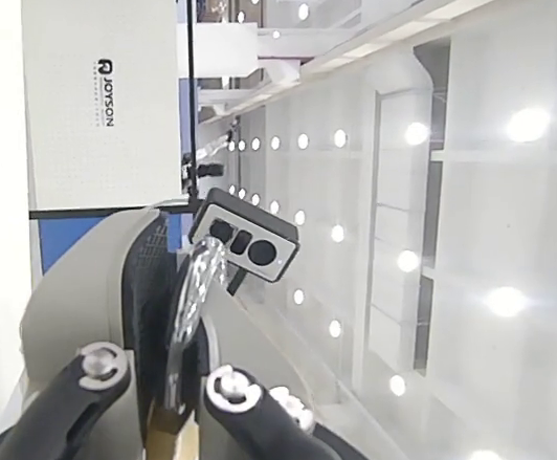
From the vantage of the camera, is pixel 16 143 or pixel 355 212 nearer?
pixel 16 143

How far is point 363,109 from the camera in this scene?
6721mm

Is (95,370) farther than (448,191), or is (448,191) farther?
(448,191)

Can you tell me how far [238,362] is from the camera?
0.103 metres

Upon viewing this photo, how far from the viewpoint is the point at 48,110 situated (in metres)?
2.755

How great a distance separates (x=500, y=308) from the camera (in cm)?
529.7

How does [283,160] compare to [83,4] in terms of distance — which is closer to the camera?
[83,4]

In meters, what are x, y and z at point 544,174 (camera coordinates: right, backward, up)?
(2.322, -4.907, 0.479)

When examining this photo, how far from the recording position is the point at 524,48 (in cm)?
498.2

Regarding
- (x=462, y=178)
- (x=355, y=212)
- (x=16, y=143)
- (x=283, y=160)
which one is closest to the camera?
(x=16, y=143)

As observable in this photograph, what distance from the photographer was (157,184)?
9.655ft

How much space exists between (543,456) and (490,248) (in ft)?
6.594

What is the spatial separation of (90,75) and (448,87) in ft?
13.369

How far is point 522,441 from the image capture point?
5175 millimetres

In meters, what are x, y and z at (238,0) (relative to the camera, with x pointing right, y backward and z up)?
(-0.628, -7.960, 3.562)

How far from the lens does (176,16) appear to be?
2817 millimetres

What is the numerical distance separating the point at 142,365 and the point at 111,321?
15 mm

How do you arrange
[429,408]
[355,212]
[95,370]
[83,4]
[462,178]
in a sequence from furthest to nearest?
[355,212]
[429,408]
[462,178]
[83,4]
[95,370]

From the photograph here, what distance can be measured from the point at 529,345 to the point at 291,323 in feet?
11.814

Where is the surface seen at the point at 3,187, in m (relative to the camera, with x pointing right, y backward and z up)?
(-0.299, -0.507, 0.049)

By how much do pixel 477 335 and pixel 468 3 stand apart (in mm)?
3229

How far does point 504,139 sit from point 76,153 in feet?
13.263

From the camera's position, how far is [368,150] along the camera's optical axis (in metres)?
6.669
